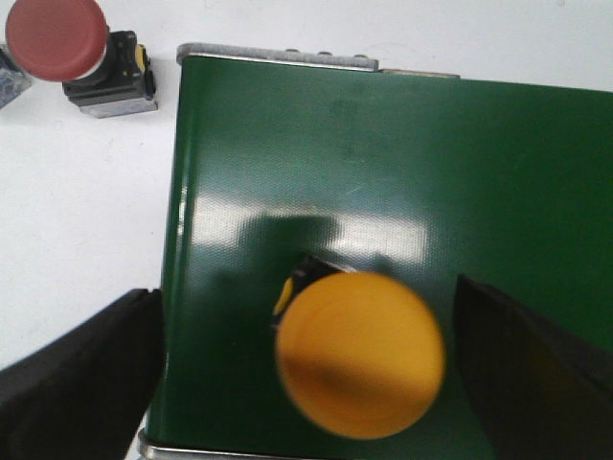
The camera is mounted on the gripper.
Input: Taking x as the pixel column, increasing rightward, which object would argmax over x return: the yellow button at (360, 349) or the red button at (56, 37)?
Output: The yellow button
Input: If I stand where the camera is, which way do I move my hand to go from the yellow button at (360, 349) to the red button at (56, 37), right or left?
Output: Left
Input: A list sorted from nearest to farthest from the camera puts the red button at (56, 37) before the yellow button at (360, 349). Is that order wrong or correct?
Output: Wrong
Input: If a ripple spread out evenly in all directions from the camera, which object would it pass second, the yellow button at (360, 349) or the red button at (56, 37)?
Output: The red button
